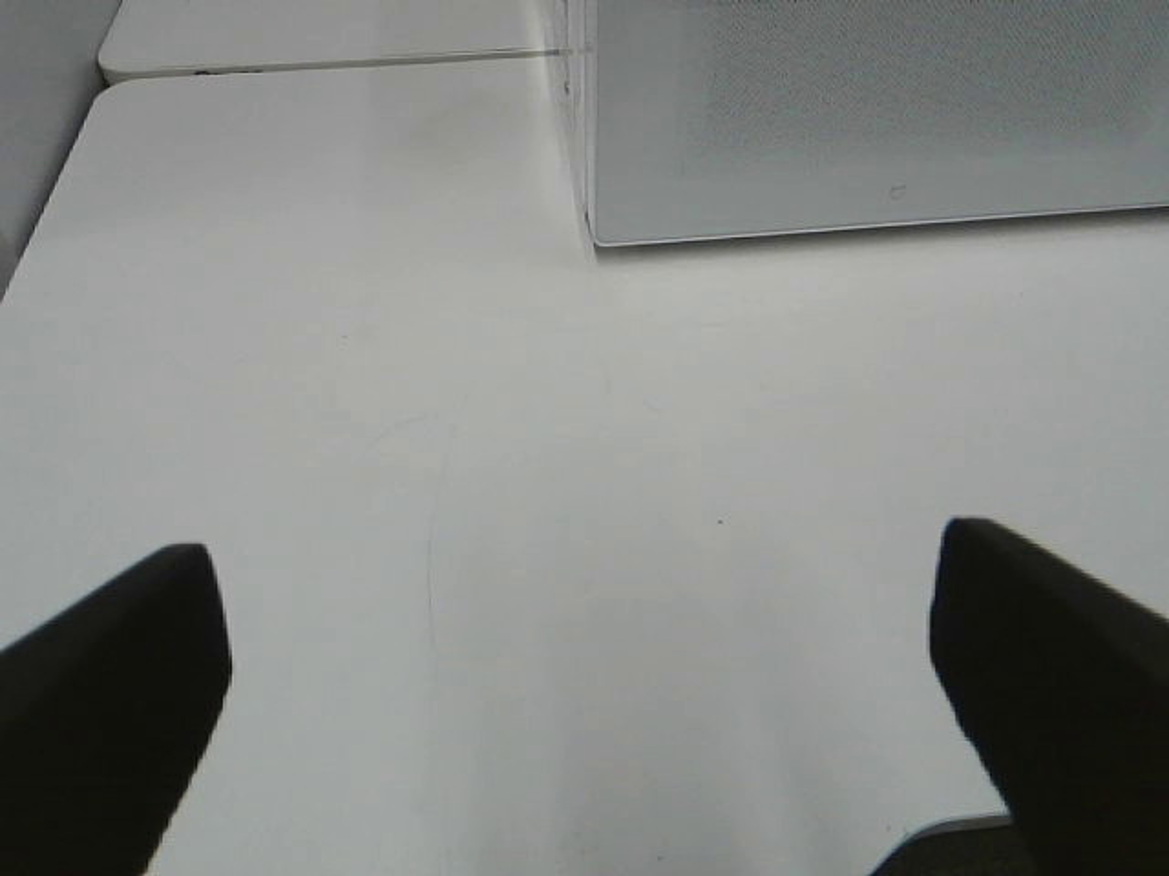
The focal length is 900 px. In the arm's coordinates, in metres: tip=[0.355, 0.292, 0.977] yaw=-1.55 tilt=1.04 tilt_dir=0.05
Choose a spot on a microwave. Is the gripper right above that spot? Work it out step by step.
Microwave: at (727, 117)
Where the gripper would land: below the picture
Error right in the picture ≈ 0.069 m
Error up in the picture ≈ 0.344 m
Picture right, in the arm's axes = (cos(yaw), sin(yaw)) = (cos(-1.55), sin(-1.55)) = (0.021, -1.000)
Picture up, in the arm's axes = (-sin(yaw), cos(yaw)) = (1.000, 0.021)
Move = error right × picture right + error up × picture up = 0.069 × (0.021, -1.000) + 0.344 × (1.000, 0.021) = (0.345, -0.062) m
New position = tip + move = (0.355, 0.292) + (0.345, -0.062) = (0.700, 0.230) m
Distance to move = √(0.345² + (-0.062)²) = 0.351 m
Lined up (within 0.02 m)? 0.351 ≥ 0.02, so no
